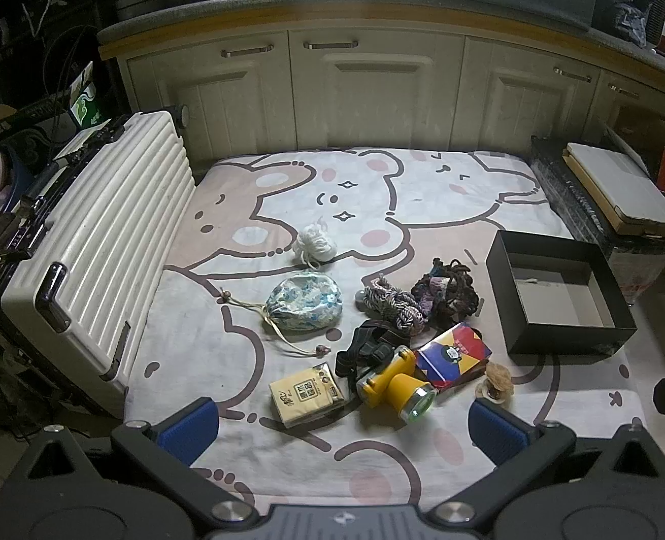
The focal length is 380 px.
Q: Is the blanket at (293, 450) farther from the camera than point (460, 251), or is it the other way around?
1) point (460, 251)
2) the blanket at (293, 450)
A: 1
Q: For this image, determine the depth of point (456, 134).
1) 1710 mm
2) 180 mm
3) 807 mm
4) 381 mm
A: 3
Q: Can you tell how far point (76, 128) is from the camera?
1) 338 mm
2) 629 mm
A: 2
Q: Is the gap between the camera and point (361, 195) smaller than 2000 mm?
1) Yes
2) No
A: 1
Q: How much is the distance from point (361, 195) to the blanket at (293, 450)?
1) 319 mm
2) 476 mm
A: 2
